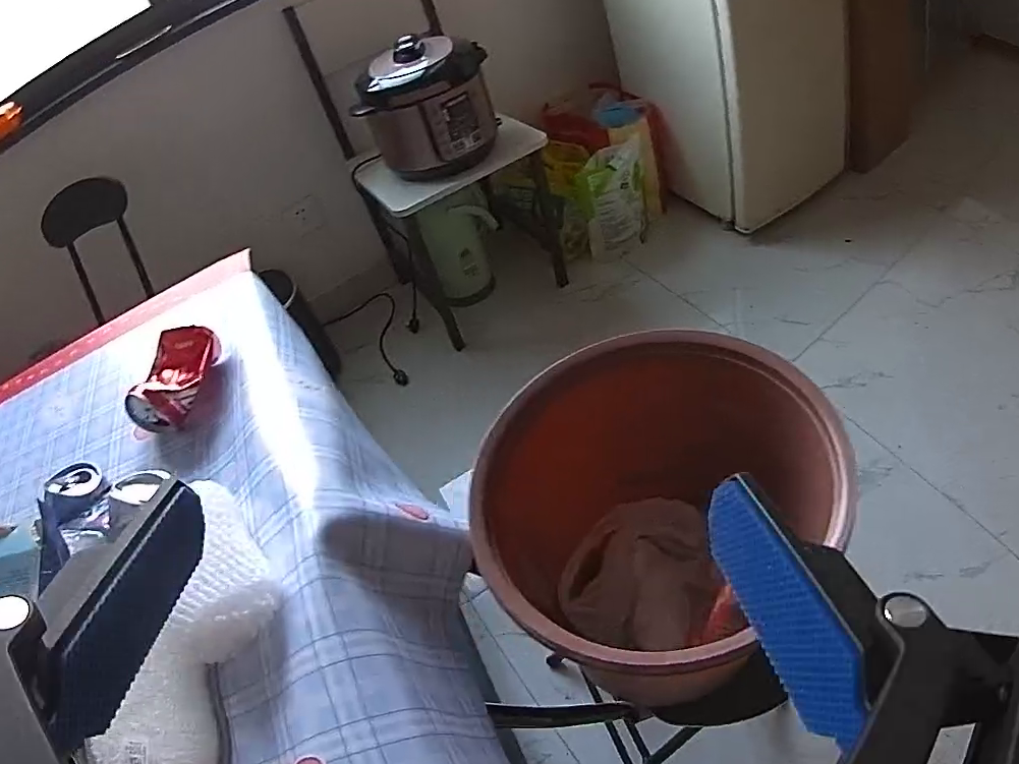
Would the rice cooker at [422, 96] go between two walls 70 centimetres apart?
Yes

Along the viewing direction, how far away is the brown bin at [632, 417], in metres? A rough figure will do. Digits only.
0.49

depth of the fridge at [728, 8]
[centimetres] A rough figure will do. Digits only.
113

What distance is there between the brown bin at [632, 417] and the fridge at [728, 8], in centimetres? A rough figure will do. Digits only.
105

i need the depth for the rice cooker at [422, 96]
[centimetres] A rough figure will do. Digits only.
119

